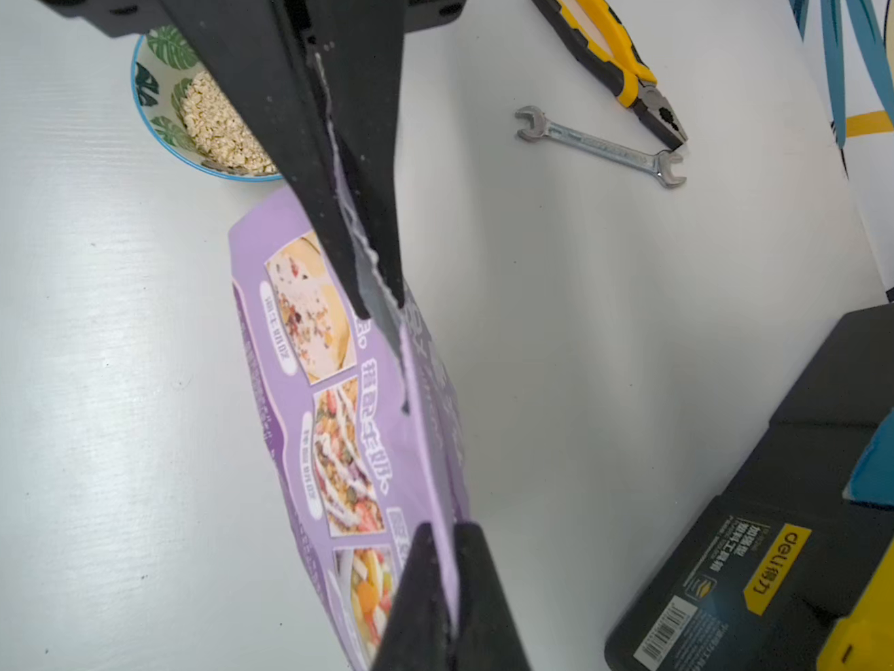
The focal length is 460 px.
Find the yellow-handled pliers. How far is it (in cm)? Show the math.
Position in the image: (617, 69)
Edge pixels: (593, 73), (633, 43)
Apparent size = √((633 - 593)² + (73 - 43)²) = 50 px
Physical size ≈ 4.3 cm
Distance from the camera = focal length · physical size / apparent size = 460 · 4.3 / 50 = 39.6 cm
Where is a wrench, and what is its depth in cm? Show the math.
Position in the image: (541, 128)
Edge pixels: (527, 121), (670, 169)
Apparent size = √((670 - 527)² + (169 - 121)²) = 151 px
Physical size ≈ 12.7 cm
Distance from the camera = focal length · physical size / apparent size = 460 · 12.7 / 151 = 38.7 cm
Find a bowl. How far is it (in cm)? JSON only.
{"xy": [165, 60], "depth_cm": 26.7}
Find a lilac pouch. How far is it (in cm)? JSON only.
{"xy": [355, 412], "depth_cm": 13.1}
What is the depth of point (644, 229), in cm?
36.7
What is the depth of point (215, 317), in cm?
28.4
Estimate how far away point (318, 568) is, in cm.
14.3
